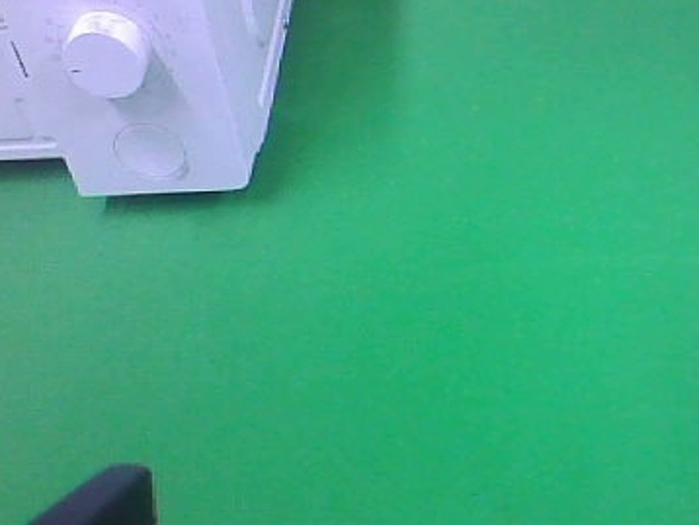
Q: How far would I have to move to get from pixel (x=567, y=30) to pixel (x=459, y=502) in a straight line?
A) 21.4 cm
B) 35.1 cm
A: B
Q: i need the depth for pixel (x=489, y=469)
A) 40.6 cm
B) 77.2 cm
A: A
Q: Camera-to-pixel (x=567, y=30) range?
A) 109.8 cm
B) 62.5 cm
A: B
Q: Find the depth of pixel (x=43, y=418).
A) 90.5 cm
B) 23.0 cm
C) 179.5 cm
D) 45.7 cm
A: D
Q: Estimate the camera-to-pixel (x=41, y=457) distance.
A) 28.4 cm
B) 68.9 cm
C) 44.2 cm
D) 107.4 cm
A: C
